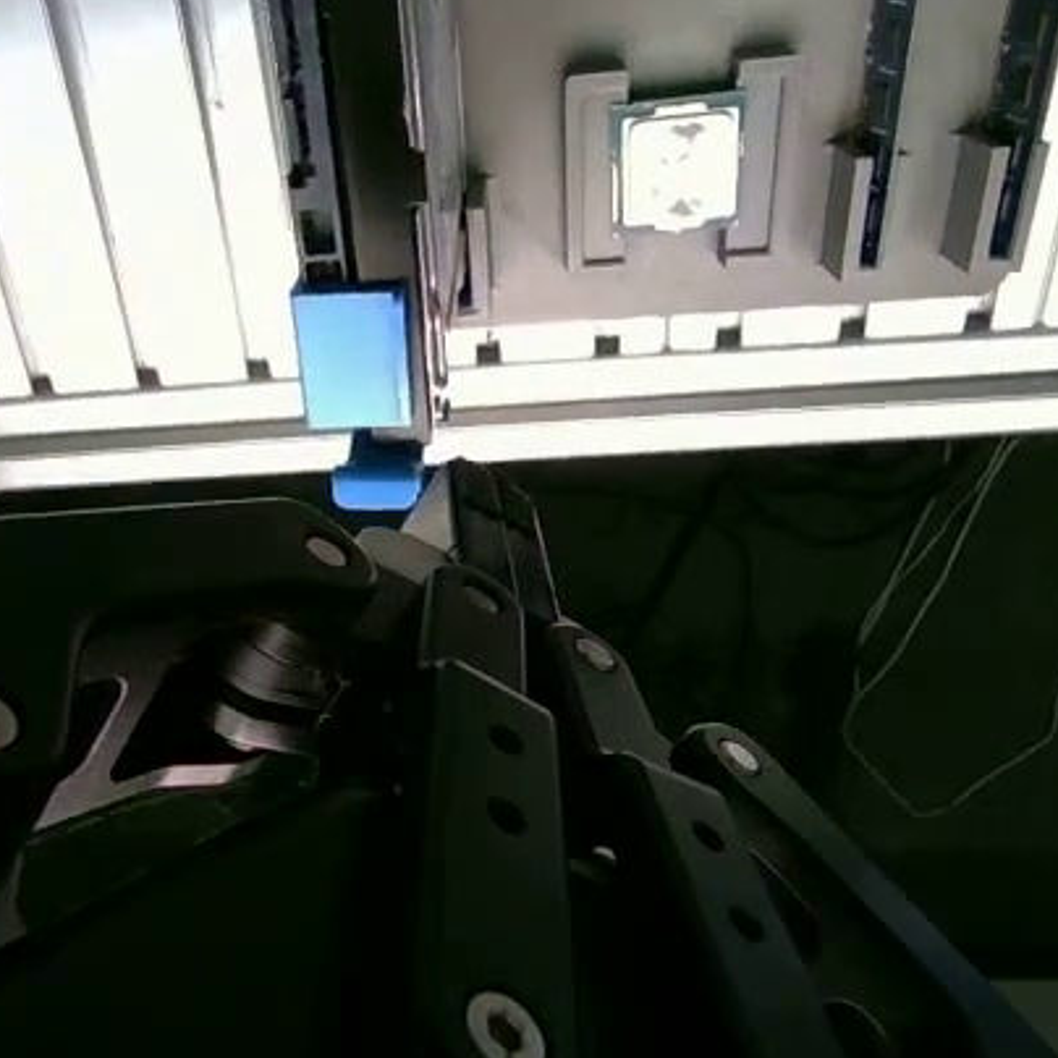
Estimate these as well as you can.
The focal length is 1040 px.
Measure the width of the processor chip seen at 674,147 from the image. Use mm. No need to be exact.
35 mm.
I'd like the distance from the camera to the processor chip seen at 674,147. Use mm. No need to be exact.
293 mm.
